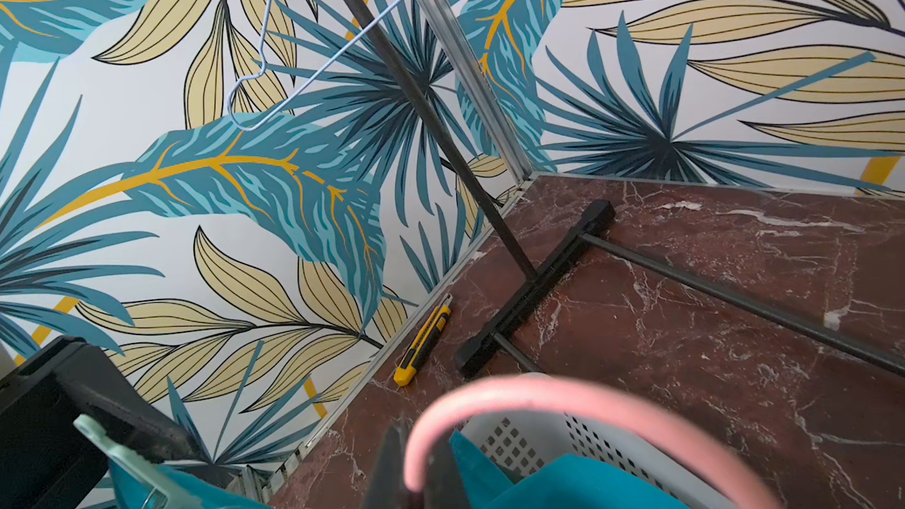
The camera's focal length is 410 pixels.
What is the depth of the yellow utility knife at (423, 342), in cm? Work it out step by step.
True size ≈ 15.4 cm
Edges: (397, 384), (452, 298)
Size in the image = sqrt((452 - 397)^2 + (384 - 298)^2) = 102 px
Depth = focal length * true size / size in the image = 410 * 15.4 / 102 = 61.9 cm
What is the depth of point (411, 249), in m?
0.797
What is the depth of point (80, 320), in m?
0.550
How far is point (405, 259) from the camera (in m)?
0.791
